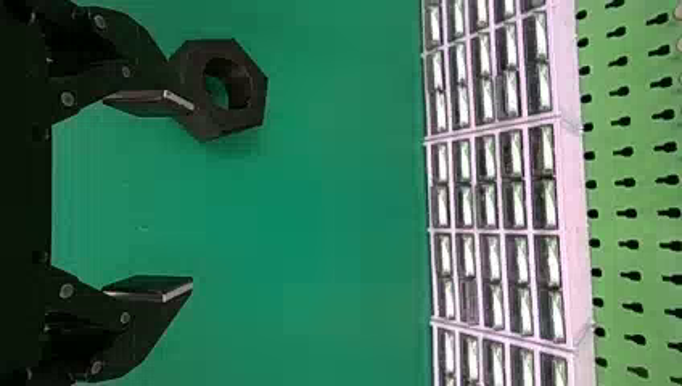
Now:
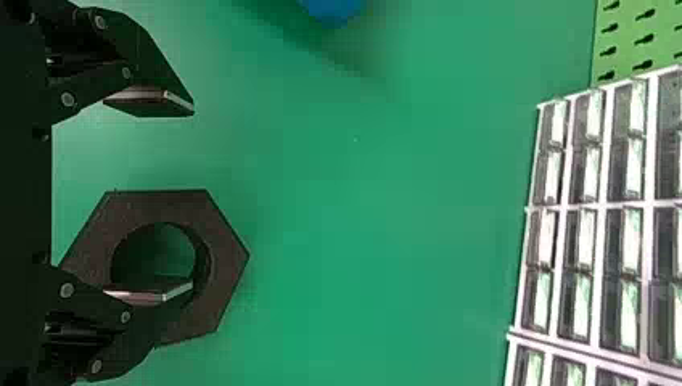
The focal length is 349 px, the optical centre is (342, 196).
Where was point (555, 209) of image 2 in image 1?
[440, 49]
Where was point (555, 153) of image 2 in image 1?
[435, 8]
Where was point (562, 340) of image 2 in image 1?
[455, 130]
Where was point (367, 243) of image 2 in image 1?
[324, 83]
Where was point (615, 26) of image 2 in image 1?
out of view
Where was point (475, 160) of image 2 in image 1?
[381, 20]
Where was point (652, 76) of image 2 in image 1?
out of view
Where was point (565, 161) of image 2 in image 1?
[442, 12]
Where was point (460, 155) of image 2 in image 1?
[370, 17]
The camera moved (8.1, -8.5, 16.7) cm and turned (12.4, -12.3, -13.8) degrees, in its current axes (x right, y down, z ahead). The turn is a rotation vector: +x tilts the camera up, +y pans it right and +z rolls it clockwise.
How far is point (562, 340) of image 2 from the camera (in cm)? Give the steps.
Same point in image 1: (455, 130)
Lens distortion: small
With the camera's turn undone = (455, 130) rotated by (-12.4, 12.3, 13.8) degrees = (548, 244)
Disparity in y = 244 - 340 = -96 px
Pixels from centre = 244 - 196 = 48 px
Depth = (focal length * move down - pixels from centre * move ahead) / disparity = (349 * (-8.5) - 48 * 16.7) / (-96) = (-2966.5 - 801.6) / (-96) = -3768.1 / (-96) = 39.3 cm
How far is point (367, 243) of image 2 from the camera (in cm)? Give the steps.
Same point in image 1: (324, 83)
Lens distortion: small
With the camera's turn undone = (324, 83) rotated by (-12.4, 12.3, 13.8) degrees = (416, 168)
Disparity in y = 168 - 243 = -75 px
Pixels from centre = 168 - 196 = -28 px
Depth = (focal length * move down - pixels from centre * move ahead) / disparity = (349 * (-8.5) - (-28) * 16.7) / (-75) = (-2966.5 - (-467.6)) / (-75) = -2498.9 / (-75) = 33.3 cm
